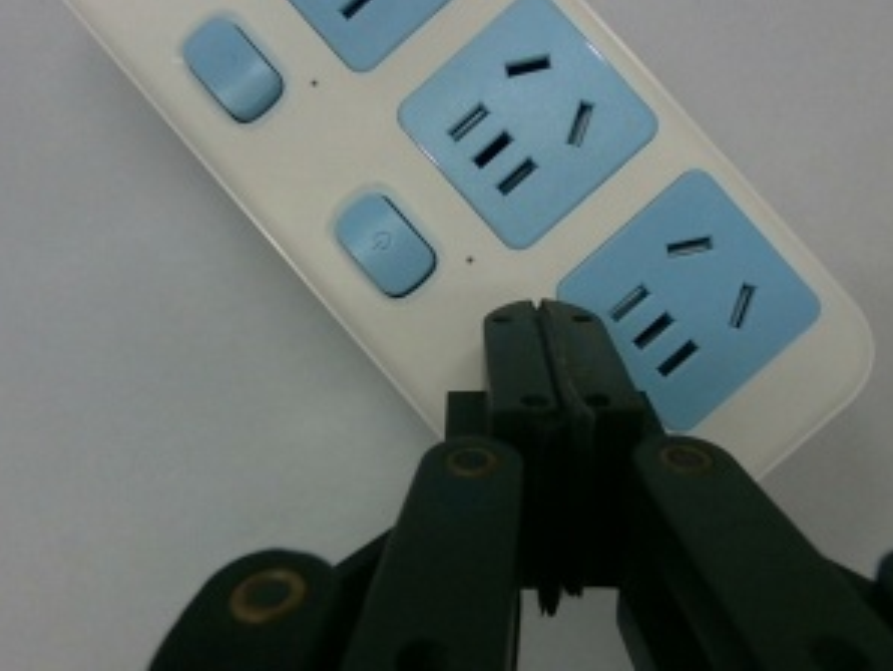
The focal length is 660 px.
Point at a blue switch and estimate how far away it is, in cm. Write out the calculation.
Position in the image: (230, 64)
Opposite edges: (198, 29), (266, 109)
Apparent size = √((266 - 198)² + (109 - 29)²) = 105 px
Physical size ≈ 1.9 cm
Distance = focal length · physical size / apparent size = 660 · 1.9 / 105 = 11.9 cm
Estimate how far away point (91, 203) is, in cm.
14.9
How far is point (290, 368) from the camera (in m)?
0.146
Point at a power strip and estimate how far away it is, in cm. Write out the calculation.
Position in the image: (437, 133)
Opposite edges: (313, 289), (605, 29)
Apparent size = √((605 - 313)² + (289 - 29)²) = 391 px
Physical size ≈ 6.9 cm
Distance = focal length · physical size / apparent size = 660 · 6.9 / 391 = 11.6 cm
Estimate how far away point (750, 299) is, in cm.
11.2
